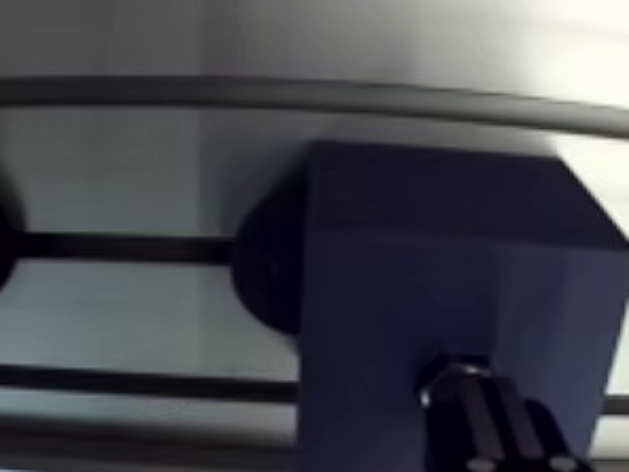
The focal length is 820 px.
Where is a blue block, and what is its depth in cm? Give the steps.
Location: (470, 260)
Endpoints: (300, 321), (618, 331)
Size in pixels = sqrt((618 - 300)^2 + (331 - 321)^2) = 318 px
True size ≈ 7.3 cm
Distance = focal length * true size / size in pixels = 820 * 7.3 / 318 = 18.8 cm
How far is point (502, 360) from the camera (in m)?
0.184
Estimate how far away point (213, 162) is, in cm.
23.3
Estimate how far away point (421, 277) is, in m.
0.175
